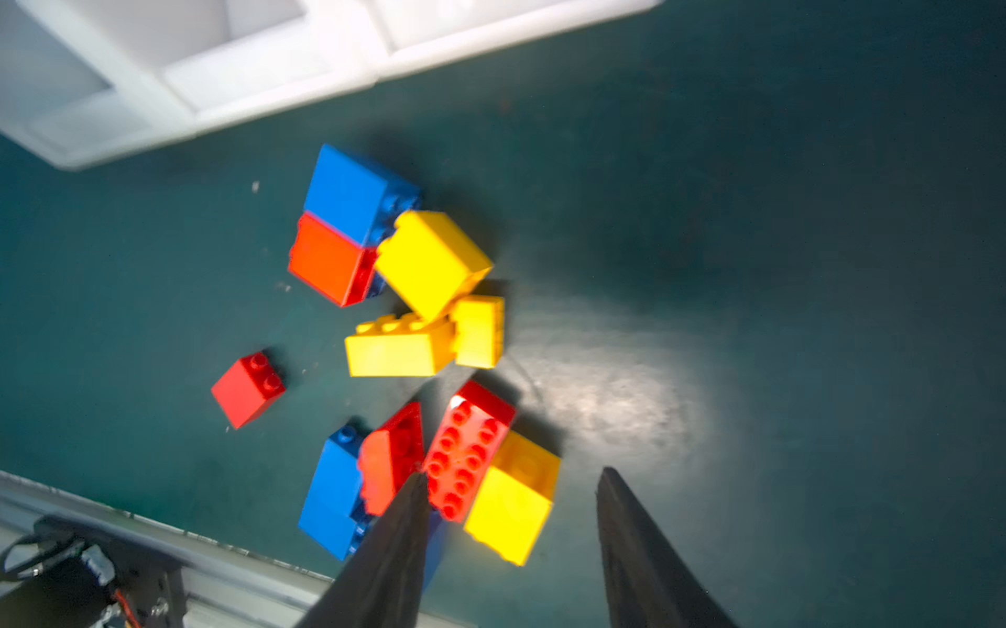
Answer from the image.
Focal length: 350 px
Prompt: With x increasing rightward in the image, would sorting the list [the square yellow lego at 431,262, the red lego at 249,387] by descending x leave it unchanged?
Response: Yes

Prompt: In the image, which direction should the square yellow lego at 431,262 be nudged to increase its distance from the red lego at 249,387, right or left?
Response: Right

